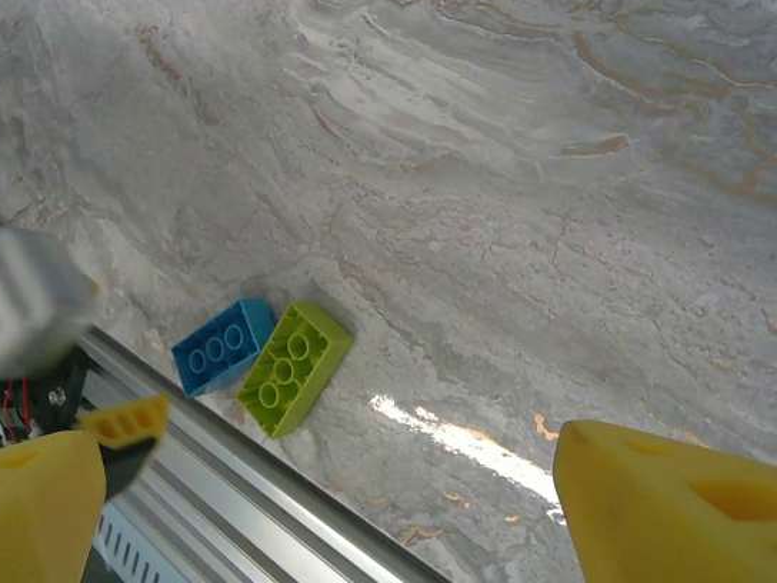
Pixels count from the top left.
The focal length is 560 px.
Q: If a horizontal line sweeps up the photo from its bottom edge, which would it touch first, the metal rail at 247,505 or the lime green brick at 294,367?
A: The metal rail
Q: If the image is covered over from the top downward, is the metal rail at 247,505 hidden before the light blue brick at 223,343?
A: No
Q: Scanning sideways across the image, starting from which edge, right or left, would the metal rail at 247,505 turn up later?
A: Right
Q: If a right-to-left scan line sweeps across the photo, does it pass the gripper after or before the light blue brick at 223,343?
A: Before
